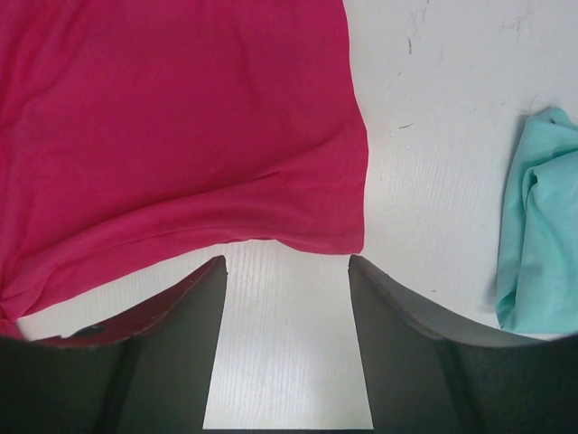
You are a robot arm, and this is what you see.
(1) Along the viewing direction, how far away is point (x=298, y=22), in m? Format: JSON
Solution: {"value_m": 0.288}
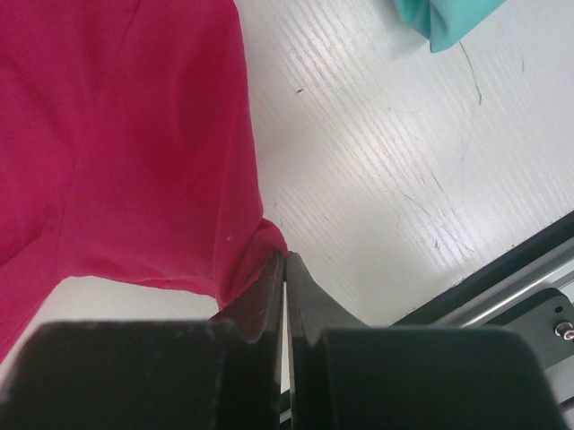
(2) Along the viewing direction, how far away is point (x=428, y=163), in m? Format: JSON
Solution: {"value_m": 0.223}
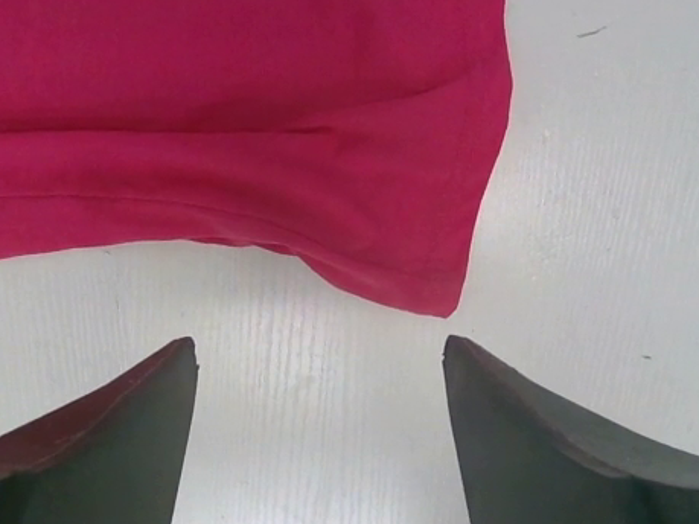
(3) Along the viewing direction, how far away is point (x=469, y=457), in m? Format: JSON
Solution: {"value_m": 0.128}
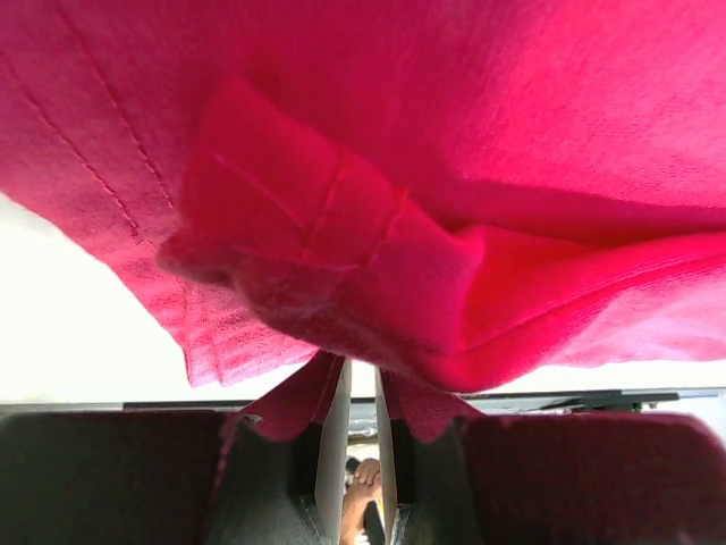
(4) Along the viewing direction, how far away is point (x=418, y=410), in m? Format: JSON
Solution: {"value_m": 0.078}
